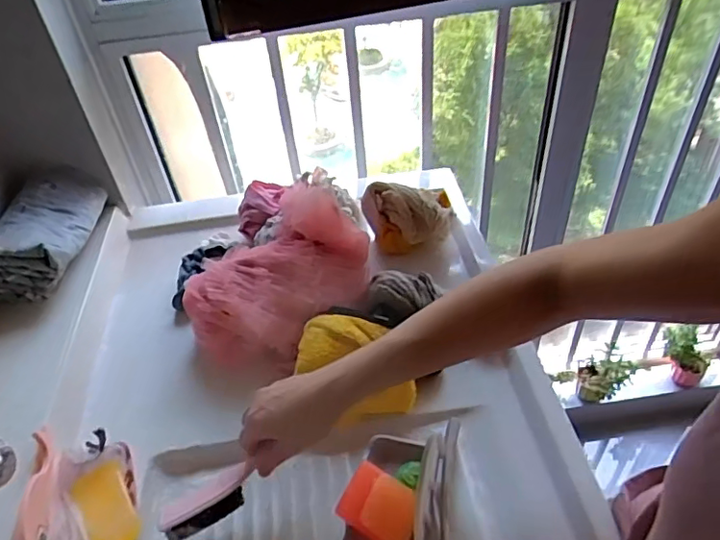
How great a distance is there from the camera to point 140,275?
2.728 feet

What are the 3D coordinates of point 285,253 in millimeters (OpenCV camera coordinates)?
(-95, -22, 712)

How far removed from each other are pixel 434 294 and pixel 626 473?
4.988 feet

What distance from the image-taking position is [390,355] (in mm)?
478

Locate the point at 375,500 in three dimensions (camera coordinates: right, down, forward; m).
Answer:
(0.015, 0.221, 0.534)

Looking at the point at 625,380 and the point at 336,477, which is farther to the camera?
the point at 625,380

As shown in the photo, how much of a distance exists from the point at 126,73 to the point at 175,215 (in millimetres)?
231

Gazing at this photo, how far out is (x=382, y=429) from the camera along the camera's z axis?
636mm

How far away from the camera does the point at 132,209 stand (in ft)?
3.061

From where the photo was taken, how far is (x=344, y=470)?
2.023 feet

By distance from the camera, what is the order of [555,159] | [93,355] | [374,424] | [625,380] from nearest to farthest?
1. [374,424]
2. [93,355]
3. [555,159]
4. [625,380]

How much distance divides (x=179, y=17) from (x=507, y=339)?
0.671 metres

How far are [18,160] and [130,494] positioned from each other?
1.717 feet

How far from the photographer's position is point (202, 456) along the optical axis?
2.030 feet

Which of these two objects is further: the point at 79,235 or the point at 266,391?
the point at 79,235

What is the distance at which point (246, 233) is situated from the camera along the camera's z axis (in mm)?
833

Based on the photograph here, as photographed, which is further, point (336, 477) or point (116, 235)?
point (116, 235)

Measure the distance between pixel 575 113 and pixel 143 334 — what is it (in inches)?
33.92

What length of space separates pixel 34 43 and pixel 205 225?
33.1 centimetres

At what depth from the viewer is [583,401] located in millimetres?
1518

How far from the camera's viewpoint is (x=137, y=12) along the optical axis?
821mm

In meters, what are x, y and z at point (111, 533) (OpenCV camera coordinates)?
(-0.235, 0.249, 0.525)

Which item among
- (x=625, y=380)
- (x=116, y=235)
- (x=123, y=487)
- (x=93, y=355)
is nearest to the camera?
(x=123, y=487)
